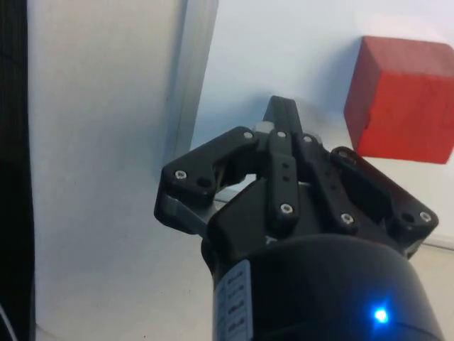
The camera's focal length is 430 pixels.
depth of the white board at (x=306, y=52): 258 millimetres
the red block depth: 214 millimetres
